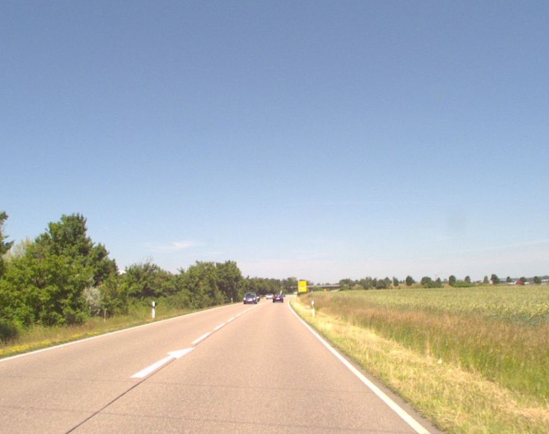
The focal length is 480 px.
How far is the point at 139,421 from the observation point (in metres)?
5.49

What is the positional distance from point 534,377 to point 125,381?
6765 mm

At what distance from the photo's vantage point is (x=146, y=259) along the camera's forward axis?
145 feet

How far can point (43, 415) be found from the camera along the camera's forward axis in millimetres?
5731

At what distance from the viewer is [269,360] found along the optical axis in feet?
35.3

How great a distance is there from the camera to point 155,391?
7190 millimetres

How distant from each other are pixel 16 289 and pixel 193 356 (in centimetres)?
1755

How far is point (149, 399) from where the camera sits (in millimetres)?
6684

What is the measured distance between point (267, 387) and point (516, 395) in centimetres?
383

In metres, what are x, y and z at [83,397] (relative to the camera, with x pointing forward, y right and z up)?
(6.72, -2.81, -2.61)

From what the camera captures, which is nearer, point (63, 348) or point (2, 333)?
point (63, 348)

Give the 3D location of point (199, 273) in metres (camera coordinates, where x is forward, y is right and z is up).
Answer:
(62.96, -9.96, -7.46)

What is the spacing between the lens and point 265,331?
18.8 meters

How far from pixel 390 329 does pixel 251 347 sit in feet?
20.9

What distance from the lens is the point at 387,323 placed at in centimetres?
1982

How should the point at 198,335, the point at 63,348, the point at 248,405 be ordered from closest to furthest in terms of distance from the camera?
the point at 248,405
the point at 63,348
the point at 198,335

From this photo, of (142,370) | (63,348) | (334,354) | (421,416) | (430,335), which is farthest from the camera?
(430,335)

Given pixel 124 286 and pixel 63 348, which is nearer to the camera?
pixel 63 348

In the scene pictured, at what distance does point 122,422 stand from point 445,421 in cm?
378

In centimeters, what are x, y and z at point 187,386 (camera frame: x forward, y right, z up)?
(757, -143, -275)

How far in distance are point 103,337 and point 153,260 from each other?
29.3 m

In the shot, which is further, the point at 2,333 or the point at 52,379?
the point at 2,333

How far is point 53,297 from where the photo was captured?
23567 millimetres
